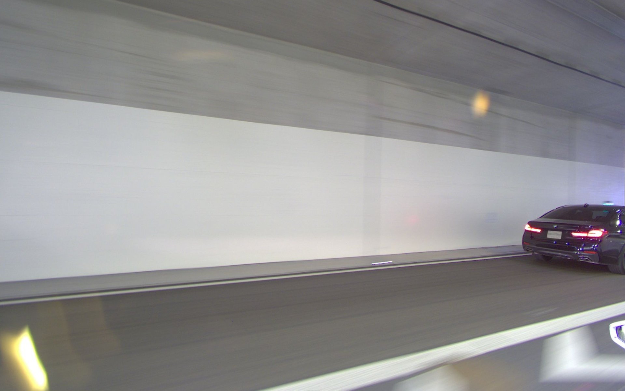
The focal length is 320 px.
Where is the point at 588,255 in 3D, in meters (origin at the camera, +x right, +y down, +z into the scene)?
(5.54, 1.12, 6.48)

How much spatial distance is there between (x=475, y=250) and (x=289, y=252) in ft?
19.3

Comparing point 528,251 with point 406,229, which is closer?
point 528,251

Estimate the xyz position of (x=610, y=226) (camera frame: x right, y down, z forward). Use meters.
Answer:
(6.37, 0.59, 6.91)

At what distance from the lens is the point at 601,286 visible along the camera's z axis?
5.91m

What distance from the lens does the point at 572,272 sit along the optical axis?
6.99m

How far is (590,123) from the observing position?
1344cm

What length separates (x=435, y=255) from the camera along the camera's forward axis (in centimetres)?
864

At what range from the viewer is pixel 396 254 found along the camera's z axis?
8676 millimetres

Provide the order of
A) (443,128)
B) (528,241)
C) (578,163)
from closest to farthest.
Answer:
1. (528,241)
2. (443,128)
3. (578,163)

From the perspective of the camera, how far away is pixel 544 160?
11.9m

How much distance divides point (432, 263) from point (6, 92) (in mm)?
8861

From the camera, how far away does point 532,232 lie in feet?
23.7

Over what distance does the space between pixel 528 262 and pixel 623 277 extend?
2031mm

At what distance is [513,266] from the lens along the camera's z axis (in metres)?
7.56

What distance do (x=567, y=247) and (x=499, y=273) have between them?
1306mm

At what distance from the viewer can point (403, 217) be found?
8880 mm

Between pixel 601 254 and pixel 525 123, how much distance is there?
241 inches

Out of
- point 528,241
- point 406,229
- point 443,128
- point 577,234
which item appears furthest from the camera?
point 443,128

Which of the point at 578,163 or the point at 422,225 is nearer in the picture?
the point at 422,225

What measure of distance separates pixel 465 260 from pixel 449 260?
0.49 metres

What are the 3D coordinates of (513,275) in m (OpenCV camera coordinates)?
(4.11, 1.54, 6.63)

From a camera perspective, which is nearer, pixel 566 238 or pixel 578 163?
pixel 566 238
